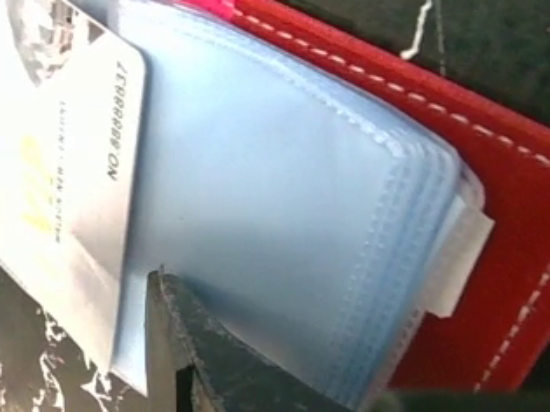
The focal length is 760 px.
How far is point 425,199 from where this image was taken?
0.10m

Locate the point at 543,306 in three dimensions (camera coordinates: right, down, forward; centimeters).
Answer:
(3.3, 1.3, 10.4)

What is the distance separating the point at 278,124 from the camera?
111mm

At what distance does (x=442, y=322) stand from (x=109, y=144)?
64mm

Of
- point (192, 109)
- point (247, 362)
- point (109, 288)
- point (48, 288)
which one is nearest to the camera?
point (247, 362)

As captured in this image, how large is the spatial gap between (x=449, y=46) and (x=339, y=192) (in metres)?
0.02

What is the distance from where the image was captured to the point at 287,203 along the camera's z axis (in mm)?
115

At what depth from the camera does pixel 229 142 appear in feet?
0.39

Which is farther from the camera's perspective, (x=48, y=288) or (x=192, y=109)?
(x=48, y=288)

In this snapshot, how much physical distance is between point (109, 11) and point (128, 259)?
0.163ft

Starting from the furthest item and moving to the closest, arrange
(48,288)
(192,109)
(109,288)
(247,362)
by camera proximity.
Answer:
(48,288)
(109,288)
(192,109)
(247,362)

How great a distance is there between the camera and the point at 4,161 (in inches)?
6.56

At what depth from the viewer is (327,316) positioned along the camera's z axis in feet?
0.39

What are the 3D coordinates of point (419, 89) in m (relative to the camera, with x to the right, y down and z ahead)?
(0.018, -0.015, 0.103)

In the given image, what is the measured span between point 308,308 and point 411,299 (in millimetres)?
18

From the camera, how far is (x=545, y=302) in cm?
10.3

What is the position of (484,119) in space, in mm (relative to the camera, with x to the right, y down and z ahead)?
(25, -11, 99)

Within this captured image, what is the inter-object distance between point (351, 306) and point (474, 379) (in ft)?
0.06

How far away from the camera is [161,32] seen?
0.12 meters

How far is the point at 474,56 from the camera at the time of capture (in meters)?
0.10

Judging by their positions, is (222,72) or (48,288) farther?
(48,288)

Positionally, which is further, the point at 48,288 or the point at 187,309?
the point at 48,288
